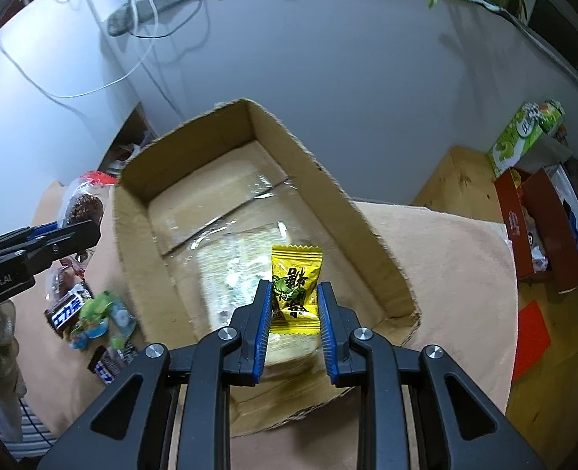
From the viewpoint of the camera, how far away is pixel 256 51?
40.9cm

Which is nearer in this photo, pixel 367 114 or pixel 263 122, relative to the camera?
pixel 263 122

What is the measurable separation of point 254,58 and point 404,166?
21.96 inches

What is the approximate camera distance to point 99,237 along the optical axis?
0.13m

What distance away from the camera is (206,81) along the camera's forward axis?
0.49 metres

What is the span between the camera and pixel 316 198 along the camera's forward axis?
0.20 meters

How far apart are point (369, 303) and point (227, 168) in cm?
19.6

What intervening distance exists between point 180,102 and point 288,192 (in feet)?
1.87

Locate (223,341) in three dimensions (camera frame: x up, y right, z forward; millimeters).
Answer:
(-36, -22, 73)

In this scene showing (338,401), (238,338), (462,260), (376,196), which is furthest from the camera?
(376,196)

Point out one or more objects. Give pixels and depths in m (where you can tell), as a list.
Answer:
- green carton [523, 138]
- small yellow candy wrapper [295, 285]: 0.111 m

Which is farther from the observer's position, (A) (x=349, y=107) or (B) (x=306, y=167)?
(A) (x=349, y=107)

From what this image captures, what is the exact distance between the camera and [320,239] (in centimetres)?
21.3

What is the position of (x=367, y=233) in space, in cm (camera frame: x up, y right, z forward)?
(0.1, 5.4, 15.8)

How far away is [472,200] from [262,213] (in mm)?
561

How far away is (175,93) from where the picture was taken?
53.0cm

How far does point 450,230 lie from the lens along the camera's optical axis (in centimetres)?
20.9

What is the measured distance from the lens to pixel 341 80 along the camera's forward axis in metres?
0.46
